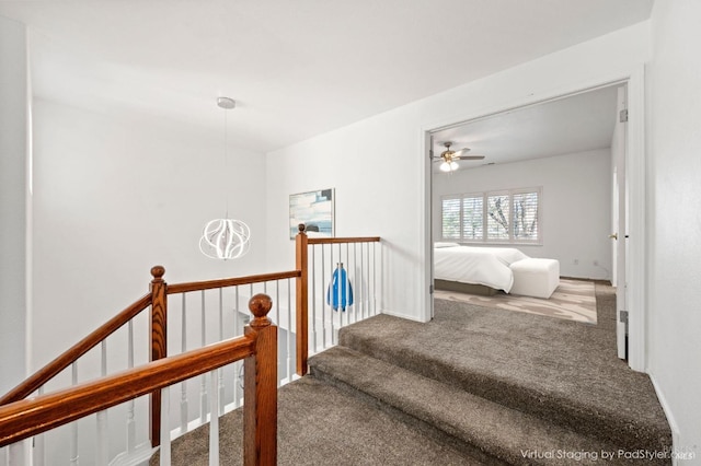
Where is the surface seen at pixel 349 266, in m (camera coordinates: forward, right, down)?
(3.52, -0.01, 0.39)

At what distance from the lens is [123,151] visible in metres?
3.60

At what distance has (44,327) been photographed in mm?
3039

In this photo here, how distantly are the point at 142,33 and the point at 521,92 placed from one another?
2.79 metres

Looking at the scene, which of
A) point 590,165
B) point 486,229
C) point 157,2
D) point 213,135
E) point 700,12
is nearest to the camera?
point 700,12

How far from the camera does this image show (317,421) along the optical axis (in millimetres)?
1879

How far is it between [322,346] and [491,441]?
1617mm

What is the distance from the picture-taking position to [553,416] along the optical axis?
1657 millimetres

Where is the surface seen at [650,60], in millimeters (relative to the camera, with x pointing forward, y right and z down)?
(1874, 1867, -1075)

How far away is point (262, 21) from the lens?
191cm

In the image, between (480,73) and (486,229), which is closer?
(480,73)

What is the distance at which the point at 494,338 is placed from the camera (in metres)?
2.49

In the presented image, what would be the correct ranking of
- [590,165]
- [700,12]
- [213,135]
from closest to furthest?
1. [700,12]
2. [213,135]
3. [590,165]

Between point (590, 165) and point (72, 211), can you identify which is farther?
point (590, 165)

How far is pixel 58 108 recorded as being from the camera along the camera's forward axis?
10.3ft

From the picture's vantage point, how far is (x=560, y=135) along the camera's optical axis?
4496 millimetres

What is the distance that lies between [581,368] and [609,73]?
196 cm

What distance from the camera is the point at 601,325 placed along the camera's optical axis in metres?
2.77

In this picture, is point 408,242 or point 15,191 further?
point 408,242

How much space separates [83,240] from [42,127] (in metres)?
1.19

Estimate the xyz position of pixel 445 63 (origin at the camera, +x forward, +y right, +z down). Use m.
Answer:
(2.39, 0.75, -1.35)

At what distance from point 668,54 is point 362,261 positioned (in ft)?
8.28

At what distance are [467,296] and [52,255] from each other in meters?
4.83
